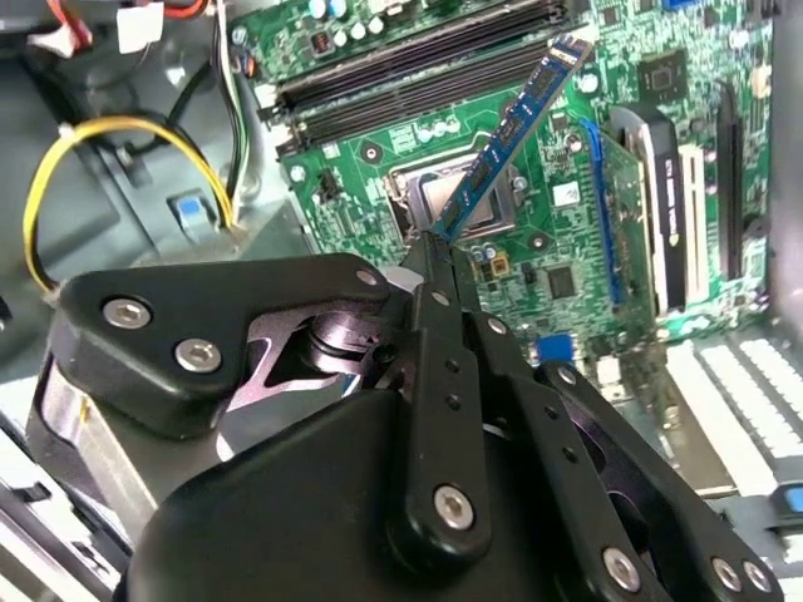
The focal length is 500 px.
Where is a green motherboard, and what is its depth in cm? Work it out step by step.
Location: (374, 162)
Edge pixels: (289, 178), (767, 178)
Apparent size = 767 - 289 = 478 px
Actual size: about 25.3 cm
Depth = focal length * actual size / apparent size = 500 * 25.3 / 478 = 26.5 cm
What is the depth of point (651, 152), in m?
0.188
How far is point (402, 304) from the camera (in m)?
0.129
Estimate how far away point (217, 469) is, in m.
0.064
